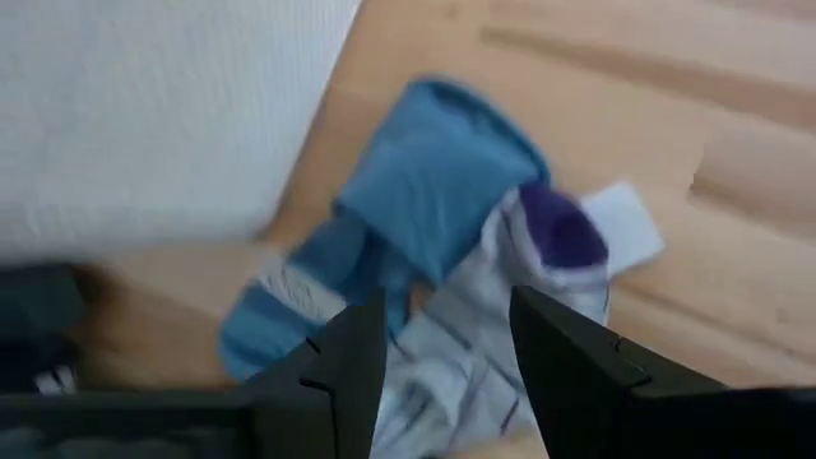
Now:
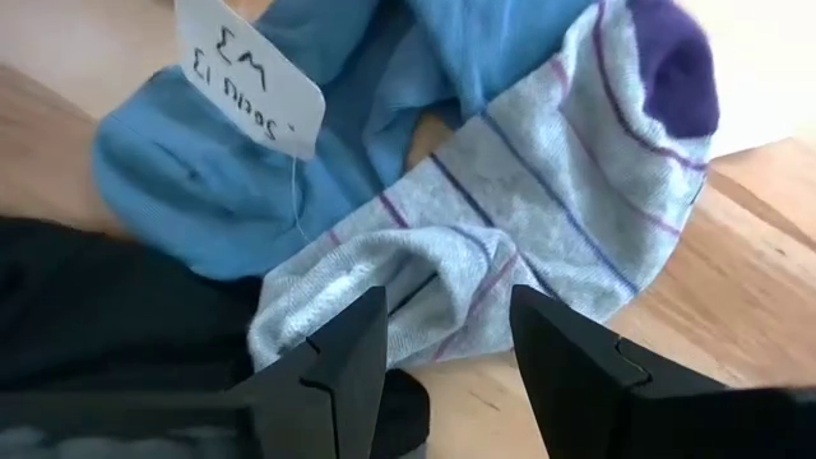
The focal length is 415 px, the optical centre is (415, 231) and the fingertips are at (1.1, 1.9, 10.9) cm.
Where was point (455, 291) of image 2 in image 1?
[446, 405]
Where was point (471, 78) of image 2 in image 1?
[430, 264]
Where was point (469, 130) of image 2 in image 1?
[440, 295]
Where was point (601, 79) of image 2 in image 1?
[512, 250]
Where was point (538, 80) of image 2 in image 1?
[471, 260]
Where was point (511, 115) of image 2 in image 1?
[461, 283]
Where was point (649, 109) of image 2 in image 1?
[547, 264]
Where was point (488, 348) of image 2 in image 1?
[483, 437]
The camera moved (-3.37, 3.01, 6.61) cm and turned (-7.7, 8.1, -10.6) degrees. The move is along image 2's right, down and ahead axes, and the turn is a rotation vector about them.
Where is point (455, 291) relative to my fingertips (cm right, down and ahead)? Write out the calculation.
Same point in image 1: (446, 405)
Lens distortion: small
Corrected for the turn = (446, 405) rotated by (7.7, -8.1, 10.6) degrees = (361, 341)
Parallax in x = 361 - 455 = -94 px
Pixels from centre = 361 - 415 = -54 px
Depth = (focal length * move right - pixels from centre * move ahead) / parallax = (415 * (-3.37) - (-54) * 6.61) / (-94) = (-1398.55 - (-356.94)) / (-94) = -1041.61 / (-94) = 11.1 cm
Right of the camera = (x - centre x) * depth / focal length = (455 - 415) * 11.1 / 415 = 1.1 cm
Down from the camera = (y - centre y) * depth / focal length = (291 - 231) * 11.1 / 415 = 1.6 cm
From the fingertips = (right, down, depth) - fingertips = (1.1, 1.6, 11.1) - (1.1, 1.9, 10.9) = (0.0, -0.3, 0.2) cm
Between the fingers? yes
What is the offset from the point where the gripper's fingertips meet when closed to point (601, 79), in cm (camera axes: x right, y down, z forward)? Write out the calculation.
Same point in image 1: (512, 250)
Lens distortion: small
Corrected for the turn = (512, 250) rotated by (7.7, -8.1, 10.6) degrees = (452, 206)
Parallax in x = 452 - 601 = -149 px
Pixels from centre = 452 - 415 = 37 px
Depth = (focal length * move right - pixels from centre * move ahead) / parallax = (415 * (-3.37) - 37 * 6.61) / (-149) = (-1398.55 - 244.57) / (-149) = -1643.12 / (-149) = 11.0 cm
Right of the camera = (x - centre x) * depth / focal length = (601 - 415) * 11.0 / 415 = 4.9 cm
Down from the camera = (y - centre y) * depth / focal length = (79 - 231) * 11.0 / 415 = -4.0 cm
From the fingertips = (right, down, depth) - fingertips = (4.9, -4.0, 11.0) - (1.1, 1.9, 10.9) = (3.8, -5.9, 0.1) cm
Between the fingers? no
